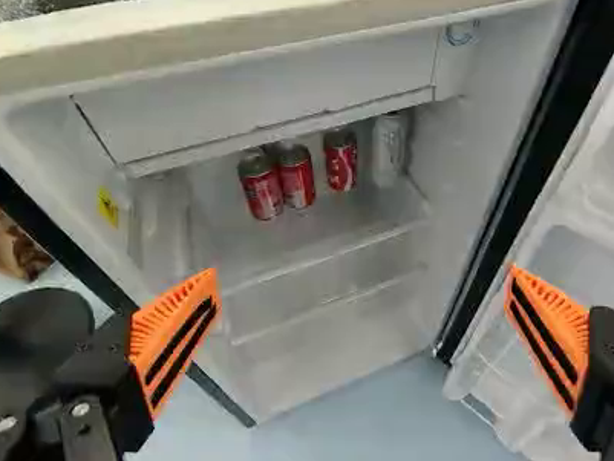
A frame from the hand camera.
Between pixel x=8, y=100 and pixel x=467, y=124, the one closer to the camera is pixel x=8, y=100.
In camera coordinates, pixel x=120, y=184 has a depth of 37.7 centimetres.
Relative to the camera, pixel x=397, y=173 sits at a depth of 61.0 centimetres.
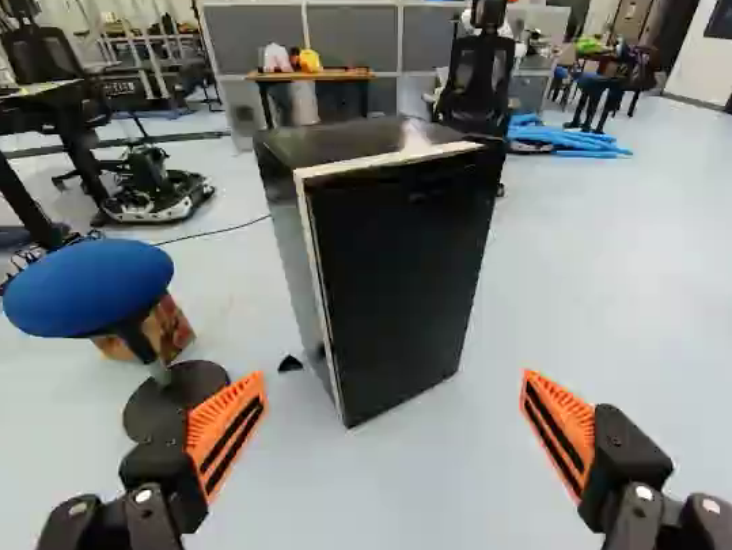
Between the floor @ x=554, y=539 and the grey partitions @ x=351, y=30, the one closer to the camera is the floor.
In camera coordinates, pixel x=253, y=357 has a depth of 125.8 centimetres.
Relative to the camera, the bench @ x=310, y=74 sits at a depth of 267.6 centimetres.
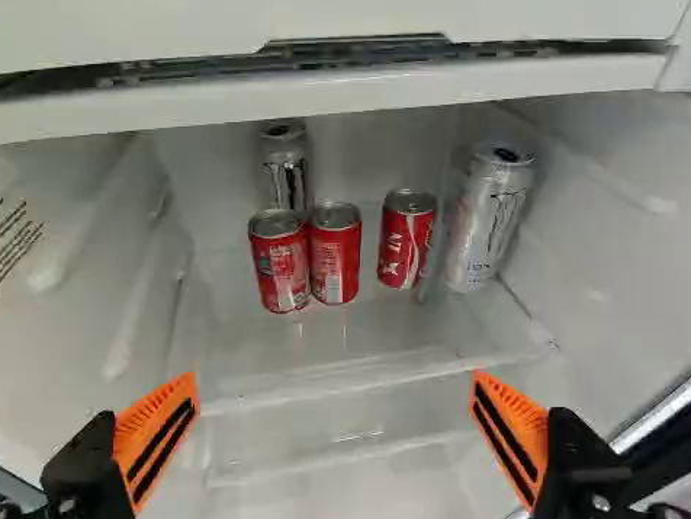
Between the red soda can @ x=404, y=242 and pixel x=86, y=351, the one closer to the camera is pixel x=86, y=351.
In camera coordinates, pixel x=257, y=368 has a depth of 51.1 centimetres.
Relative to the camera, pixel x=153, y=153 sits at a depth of 39.6 centimetres.
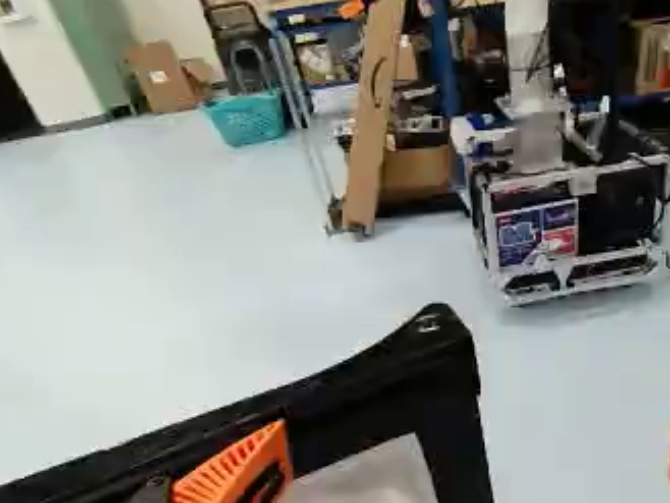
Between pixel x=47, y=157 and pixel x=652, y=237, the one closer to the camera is pixel x=652, y=237.
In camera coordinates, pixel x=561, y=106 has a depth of 138.5 centimetres.
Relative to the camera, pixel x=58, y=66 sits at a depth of 633.7 centimetres.
